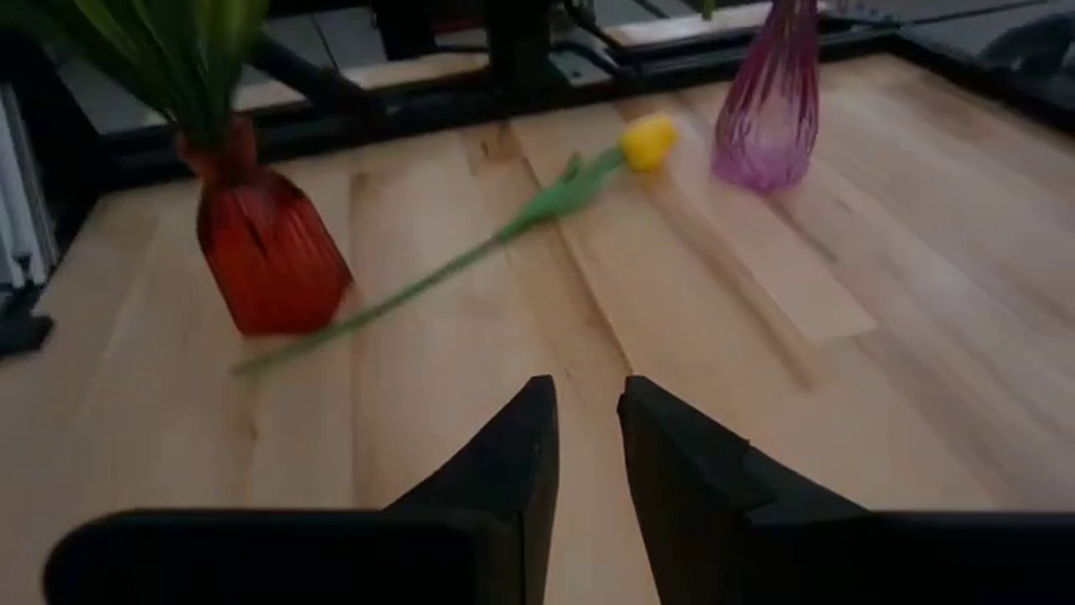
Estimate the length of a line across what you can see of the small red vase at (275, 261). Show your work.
True size ≈ 10.3 cm
Opposite edges: (223, 145), (307, 331)
Apparent size = √((307 - 223)² + (331 - 145)²) = 204 px
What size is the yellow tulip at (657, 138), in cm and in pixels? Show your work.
True size ≈ 4.3 cm
Opposite edges: (625, 154), (676, 129)
Apparent size = √((676 - 625)² + (154 - 129)²) = 57 px
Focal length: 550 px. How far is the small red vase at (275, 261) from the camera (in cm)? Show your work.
Depth = focal length · true size / apparent size = 550 · 10.3 / 204 = 27.8 cm
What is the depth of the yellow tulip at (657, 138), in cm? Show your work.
Depth = focal length · true size / apparent size = 550 · 4.3 / 57 = 41.5 cm
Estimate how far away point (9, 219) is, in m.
0.349
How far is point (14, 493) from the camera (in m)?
0.244
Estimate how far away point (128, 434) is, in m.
0.263
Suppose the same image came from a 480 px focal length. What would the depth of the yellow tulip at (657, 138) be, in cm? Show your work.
Depth = focal length · true size / apparent size = 480 · 4.3 / 57 = 36.2 cm
